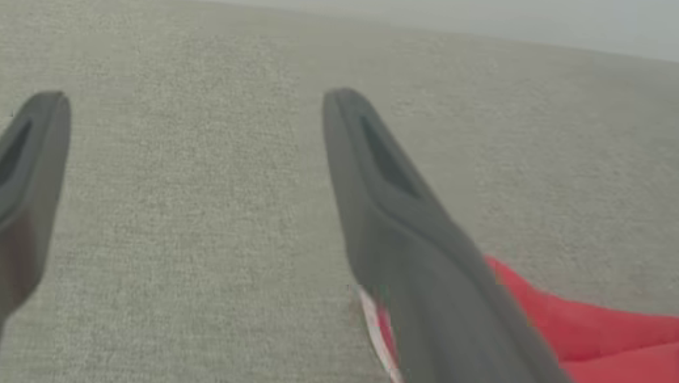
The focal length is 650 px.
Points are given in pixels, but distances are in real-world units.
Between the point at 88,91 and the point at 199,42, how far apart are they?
9.8 centimetres

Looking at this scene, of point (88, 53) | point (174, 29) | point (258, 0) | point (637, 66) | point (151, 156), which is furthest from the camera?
point (258, 0)

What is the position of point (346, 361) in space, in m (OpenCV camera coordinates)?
(0.002, 0.060, 0.251)

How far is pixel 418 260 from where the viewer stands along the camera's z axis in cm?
8.0

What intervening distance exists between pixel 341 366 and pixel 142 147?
13.3 cm

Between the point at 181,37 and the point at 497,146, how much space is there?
0.662 feet

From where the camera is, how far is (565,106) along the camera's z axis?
17.59 inches

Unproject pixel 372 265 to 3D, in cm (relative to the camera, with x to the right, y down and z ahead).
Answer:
(0.4, 0.9, 8.8)

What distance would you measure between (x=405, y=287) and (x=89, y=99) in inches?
10.93

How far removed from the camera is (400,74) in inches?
16.80

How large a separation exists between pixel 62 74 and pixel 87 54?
0.094ft

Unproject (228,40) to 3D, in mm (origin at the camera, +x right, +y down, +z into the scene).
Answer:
(-71, -99, 411)

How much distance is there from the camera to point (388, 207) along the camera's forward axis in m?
0.085

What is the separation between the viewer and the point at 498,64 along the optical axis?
0.480 metres

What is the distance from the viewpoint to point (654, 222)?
0.368 m

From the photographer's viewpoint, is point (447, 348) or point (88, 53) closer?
point (447, 348)

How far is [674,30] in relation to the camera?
836 mm

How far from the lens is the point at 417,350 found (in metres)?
0.078

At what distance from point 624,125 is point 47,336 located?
373 millimetres

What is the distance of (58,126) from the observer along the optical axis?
90 mm

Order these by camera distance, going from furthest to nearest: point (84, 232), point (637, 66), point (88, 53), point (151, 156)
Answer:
1. point (637, 66)
2. point (88, 53)
3. point (151, 156)
4. point (84, 232)

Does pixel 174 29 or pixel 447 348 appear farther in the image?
pixel 174 29

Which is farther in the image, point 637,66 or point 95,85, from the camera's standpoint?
point 637,66
